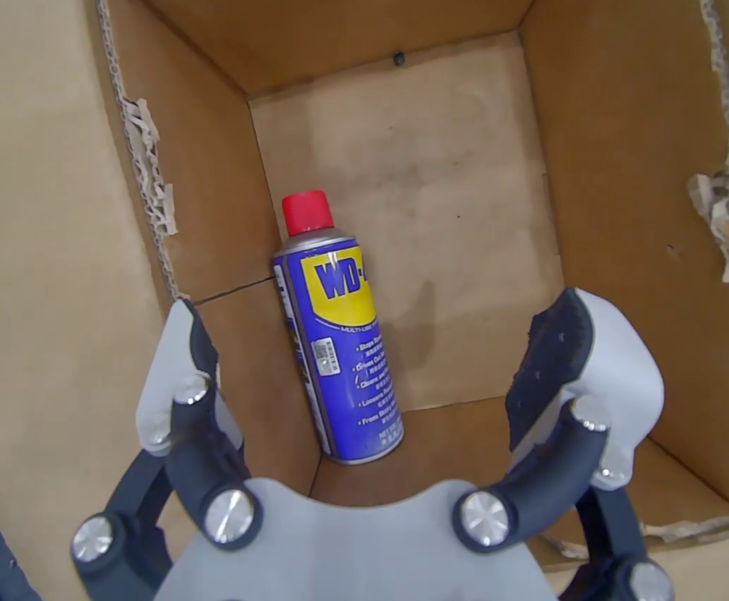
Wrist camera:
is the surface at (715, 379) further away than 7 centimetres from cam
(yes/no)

Yes

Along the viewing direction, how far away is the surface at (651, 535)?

14.5 centimetres

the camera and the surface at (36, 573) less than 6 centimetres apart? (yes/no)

No

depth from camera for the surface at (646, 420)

7.2 centimetres

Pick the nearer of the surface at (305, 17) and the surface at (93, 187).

The surface at (93, 187)

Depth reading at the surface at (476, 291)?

27.5 centimetres

